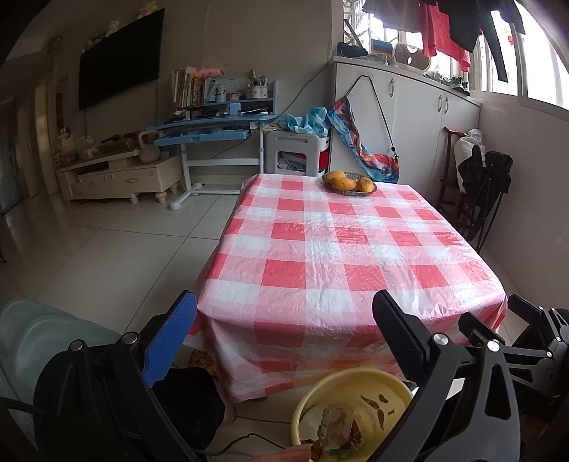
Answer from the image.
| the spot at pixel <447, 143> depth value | 113.8cm |
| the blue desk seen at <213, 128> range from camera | 104.2cm |
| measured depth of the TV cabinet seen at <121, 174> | 131.4cm |
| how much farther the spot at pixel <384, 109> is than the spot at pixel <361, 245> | 76.1cm |
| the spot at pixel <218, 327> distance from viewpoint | 22.9cm |
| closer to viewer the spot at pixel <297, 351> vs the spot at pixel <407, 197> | The spot at pixel <297, 351> |
